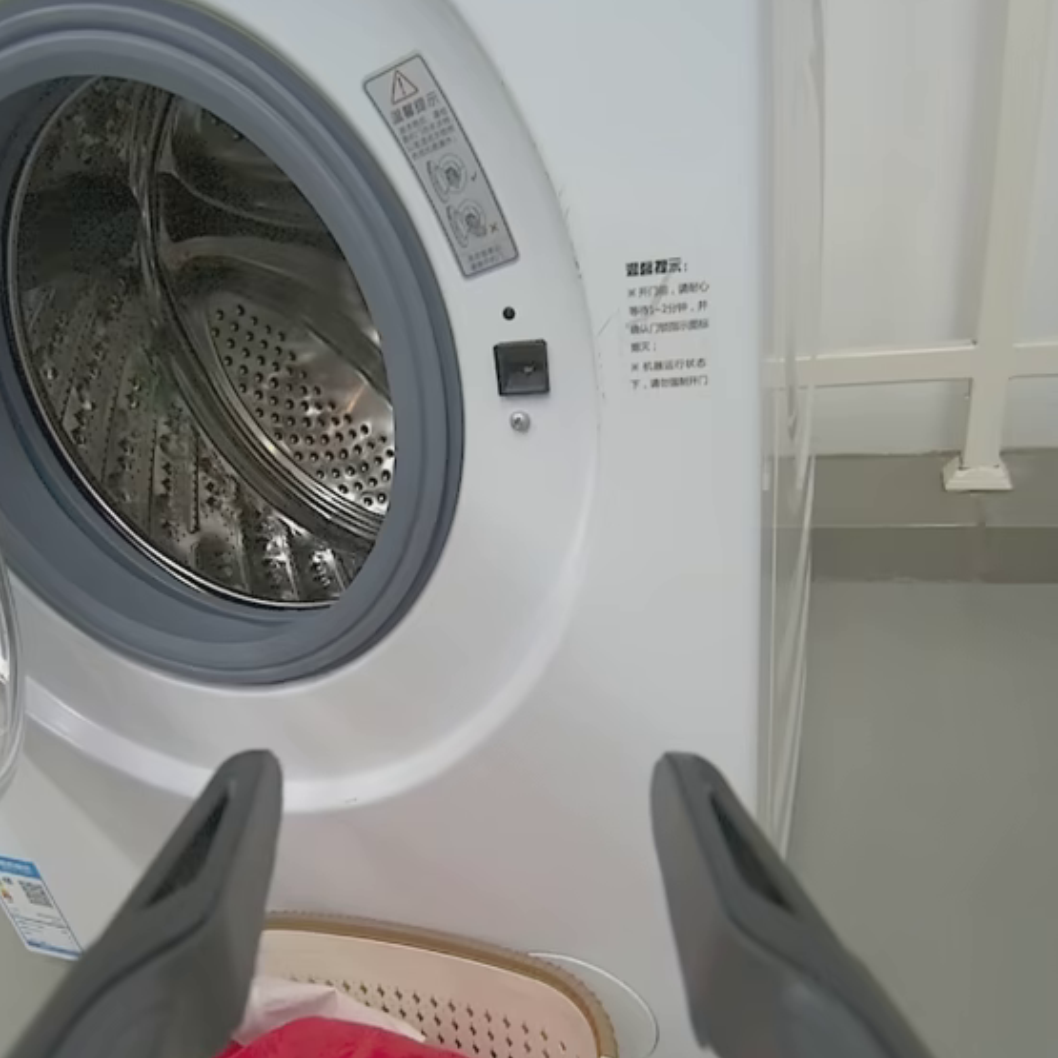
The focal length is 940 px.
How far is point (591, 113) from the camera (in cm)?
32.0
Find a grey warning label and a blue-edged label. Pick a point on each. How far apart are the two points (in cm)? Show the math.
Grey warning label: at (406, 92), depth ≈ 35.3 cm
Blue-edged label: at (18, 883), depth ≈ 72.7 cm
Offset across the image ≈ 50.9 cm
Depth offset = 72.7 − 35.3 = 37.4 cm
Straight-line distance = √(offset across the image² + depth offset²) = √(50.9² + 37.4²) = 63.2 cm
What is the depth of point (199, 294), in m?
0.76
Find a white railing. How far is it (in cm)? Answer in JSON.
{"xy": [982, 359], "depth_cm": 105.1}
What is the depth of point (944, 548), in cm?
108.0
